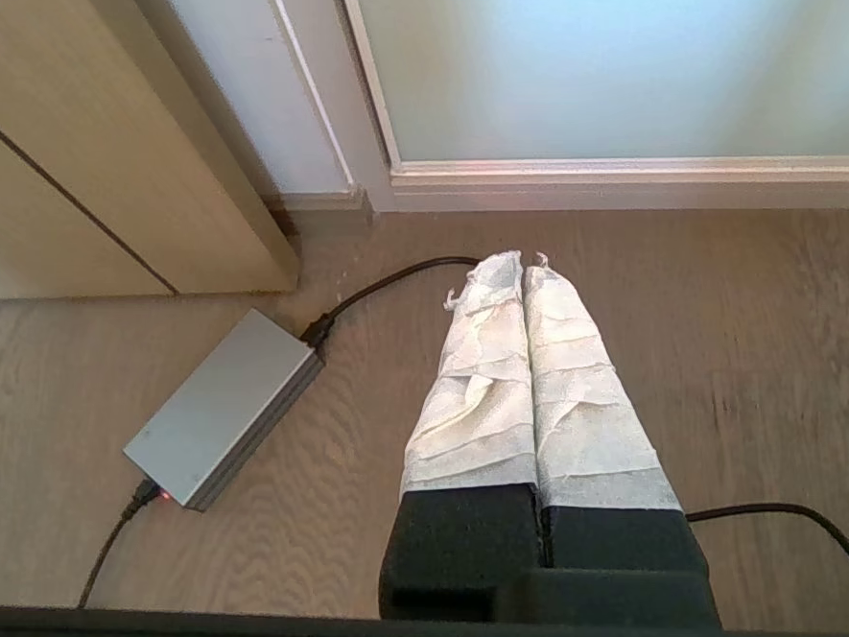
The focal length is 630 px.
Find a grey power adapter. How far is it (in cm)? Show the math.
Pixel: (223, 410)
Opposite edges: (159, 485), (287, 332)
Apparent span = sqrt((287 - 159)**2 + (485 - 332)**2) = 199 px
Actual span ~ 21.8 cm
Depth = focal length * actual span / apparent span = 630 * 21.8 / 199 = 69.0 cm
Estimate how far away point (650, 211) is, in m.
0.85
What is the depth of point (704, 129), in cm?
72.2
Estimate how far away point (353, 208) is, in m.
0.82
